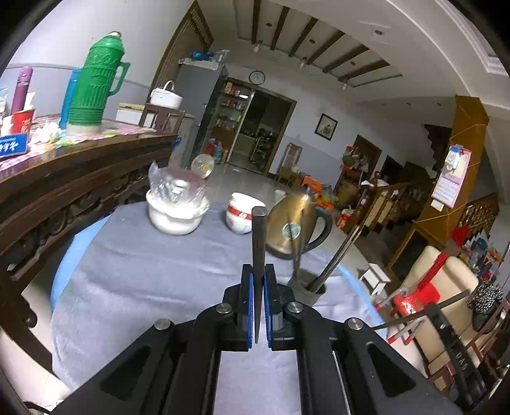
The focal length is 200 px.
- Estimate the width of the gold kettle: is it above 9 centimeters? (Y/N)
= Y.
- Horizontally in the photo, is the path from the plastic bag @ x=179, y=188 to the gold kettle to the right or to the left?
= right
